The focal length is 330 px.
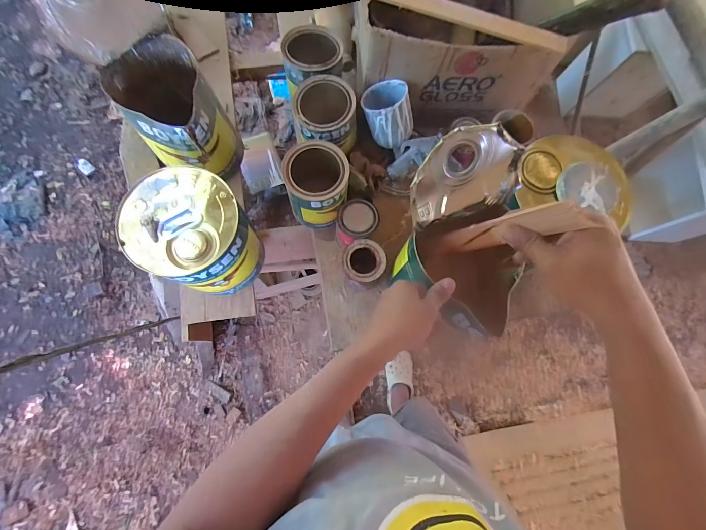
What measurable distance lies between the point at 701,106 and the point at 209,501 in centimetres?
115.9

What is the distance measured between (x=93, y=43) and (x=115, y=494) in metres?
1.407

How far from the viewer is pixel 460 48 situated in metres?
0.491

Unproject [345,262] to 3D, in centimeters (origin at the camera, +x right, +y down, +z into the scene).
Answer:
(-1.3, -0.5, 54.0)

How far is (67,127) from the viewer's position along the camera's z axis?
57.42 inches

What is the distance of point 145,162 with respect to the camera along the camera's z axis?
2.003 feet

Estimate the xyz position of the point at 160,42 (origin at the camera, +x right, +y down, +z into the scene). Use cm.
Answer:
(-31.3, -36.1, 52.8)

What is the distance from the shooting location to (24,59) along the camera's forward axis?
147.1 centimetres

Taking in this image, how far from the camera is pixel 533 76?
1.840 ft

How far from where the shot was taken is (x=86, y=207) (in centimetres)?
138.8

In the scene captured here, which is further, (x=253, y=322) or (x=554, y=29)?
(x=253, y=322)

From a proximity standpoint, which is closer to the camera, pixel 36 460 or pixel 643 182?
pixel 36 460

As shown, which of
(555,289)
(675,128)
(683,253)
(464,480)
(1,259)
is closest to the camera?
(555,289)

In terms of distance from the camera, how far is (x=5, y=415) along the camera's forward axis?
1143 millimetres

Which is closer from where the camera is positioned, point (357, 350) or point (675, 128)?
point (357, 350)

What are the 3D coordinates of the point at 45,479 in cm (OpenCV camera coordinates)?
(-106.1, 73.9, 112.2)

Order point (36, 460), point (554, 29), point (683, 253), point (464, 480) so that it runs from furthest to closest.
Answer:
point (683, 253), point (36, 460), point (554, 29), point (464, 480)

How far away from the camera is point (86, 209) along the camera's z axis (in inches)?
54.68

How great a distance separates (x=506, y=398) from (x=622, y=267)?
3.964 ft

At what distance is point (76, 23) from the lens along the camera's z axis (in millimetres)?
455

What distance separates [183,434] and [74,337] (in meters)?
0.569

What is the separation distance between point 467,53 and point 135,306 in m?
1.455

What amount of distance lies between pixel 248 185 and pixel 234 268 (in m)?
0.847
